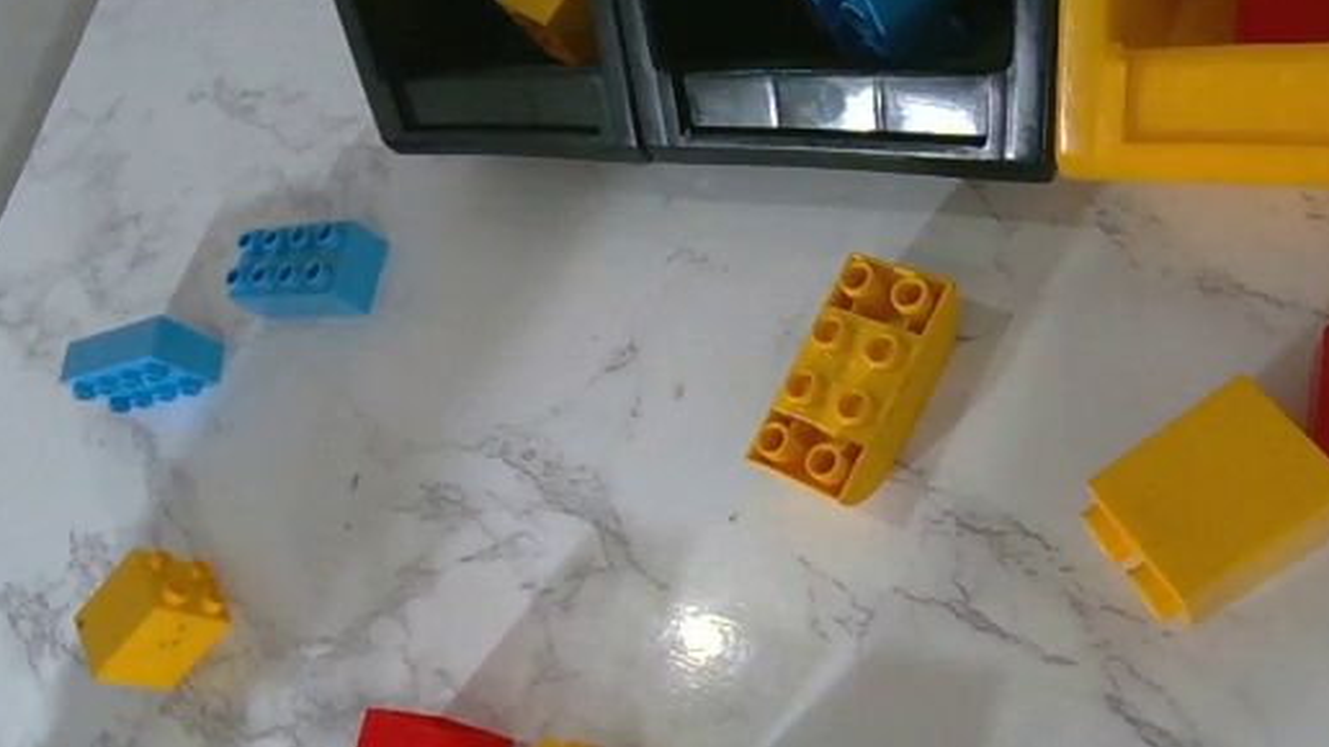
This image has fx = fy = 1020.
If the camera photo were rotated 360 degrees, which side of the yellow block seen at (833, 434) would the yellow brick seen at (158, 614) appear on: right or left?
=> Left.
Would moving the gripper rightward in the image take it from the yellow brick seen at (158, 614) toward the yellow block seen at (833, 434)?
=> Yes.
